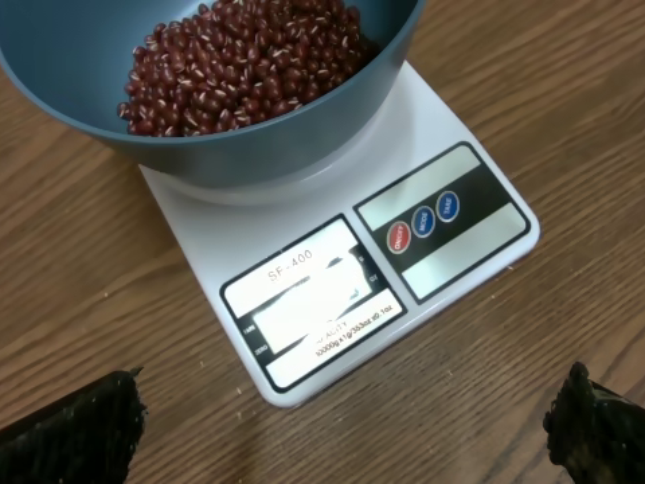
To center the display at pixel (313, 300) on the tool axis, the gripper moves 0.02 m to the left and 0.04 m down.
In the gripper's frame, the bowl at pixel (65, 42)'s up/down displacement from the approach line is 0.07 m up.
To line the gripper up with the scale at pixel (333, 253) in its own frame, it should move 0.01 m to the left and 0.02 m down.
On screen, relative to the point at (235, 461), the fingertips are higher.
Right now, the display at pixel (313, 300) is 0.10 m from the gripper tips.
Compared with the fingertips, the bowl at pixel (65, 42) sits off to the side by 0.13 m to the left.
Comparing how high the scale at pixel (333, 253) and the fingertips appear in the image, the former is higher.
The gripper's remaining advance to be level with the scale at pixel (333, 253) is 0.11 m.
